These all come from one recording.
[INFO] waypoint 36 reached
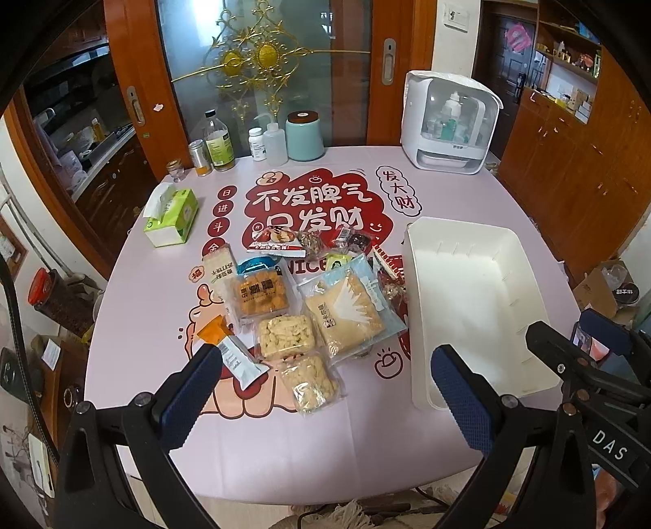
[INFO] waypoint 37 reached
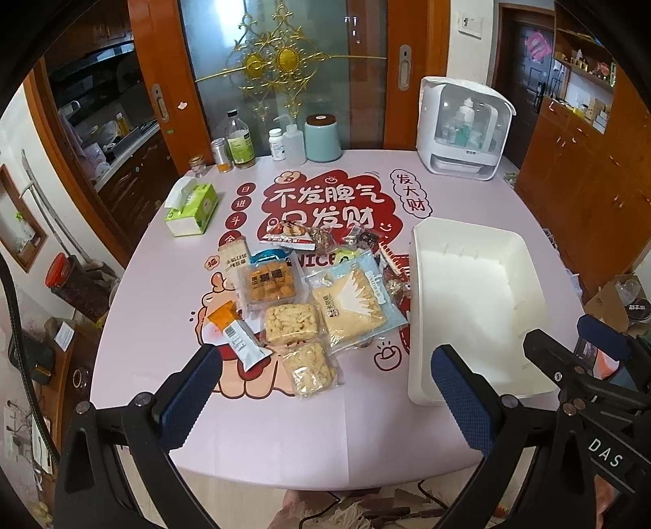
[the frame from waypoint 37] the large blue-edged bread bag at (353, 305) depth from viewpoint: 390 millimeters.
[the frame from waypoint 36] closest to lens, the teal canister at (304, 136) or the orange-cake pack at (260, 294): The orange-cake pack.
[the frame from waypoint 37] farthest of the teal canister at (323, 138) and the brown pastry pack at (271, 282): The teal canister.
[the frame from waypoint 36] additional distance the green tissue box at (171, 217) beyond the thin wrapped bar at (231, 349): 115 millimeters.
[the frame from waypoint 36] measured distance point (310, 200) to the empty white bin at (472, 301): 417 millimeters.
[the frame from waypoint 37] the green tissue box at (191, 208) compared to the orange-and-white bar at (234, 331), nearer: The orange-and-white bar.
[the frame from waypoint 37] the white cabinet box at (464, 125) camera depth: 533 millimeters.
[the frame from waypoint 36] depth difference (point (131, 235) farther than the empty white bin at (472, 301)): 139 millimeters.
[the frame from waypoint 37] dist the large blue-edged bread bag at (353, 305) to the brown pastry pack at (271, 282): 139 millimeters.
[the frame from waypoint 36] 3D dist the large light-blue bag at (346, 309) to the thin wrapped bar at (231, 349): 187 millimeters.
